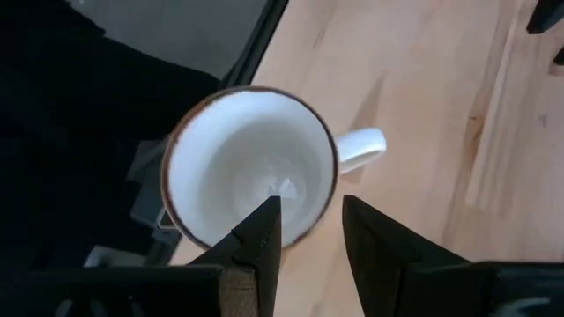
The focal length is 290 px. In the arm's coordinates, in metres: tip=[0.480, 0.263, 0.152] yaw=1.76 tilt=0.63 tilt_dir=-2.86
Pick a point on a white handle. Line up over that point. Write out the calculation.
White handle: pixel (361, 144)
Spot straight below the gripper: (310, 225)
Error right in the picture ≈ 0.029 m
Error up in the picture ≈ 0.040 m
Picture right, in the arm's axes = (cos(yaw), sin(yaw)) = (cos(1.76), sin(1.76)) = (-0.188, 0.982)
Picture up, in the arm's axes = (-sin(yaw), cos(yaw)) = (-0.982, -0.188)
Move = error right × picture right + error up × picture up = 0.029 × (-0.188, 0.982) + 0.040 × (-0.982, -0.188) = (-0.045, 0.021) m
New position = tip + move = (0.480, 0.263) + (-0.045, 0.021) = (0.435, 0.284) m
Distance to move = √((-0.045)² + 0.021²) = 0.050 m
Lined up already (within 0.02 m)? 0.050 ≥ 0.02, so no
